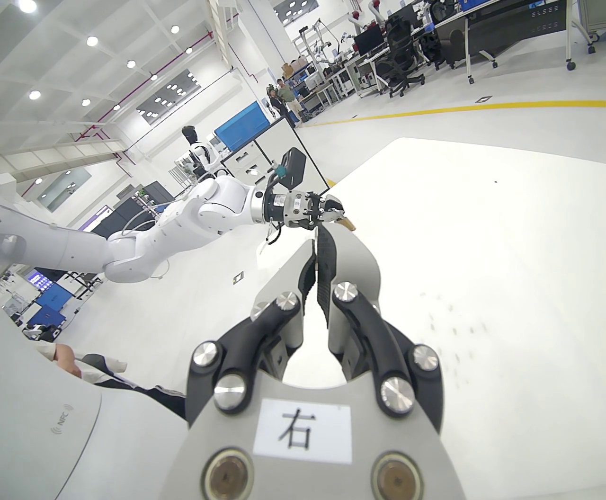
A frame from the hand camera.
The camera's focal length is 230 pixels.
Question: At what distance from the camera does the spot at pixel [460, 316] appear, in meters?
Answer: 0.260 metres from the camera.

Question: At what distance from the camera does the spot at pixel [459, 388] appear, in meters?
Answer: 0.214 metres from the camera.

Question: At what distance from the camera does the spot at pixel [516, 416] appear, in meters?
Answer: 0.174 metres from the camera.

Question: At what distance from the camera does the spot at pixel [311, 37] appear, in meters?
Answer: 5.370 metres from the camera.

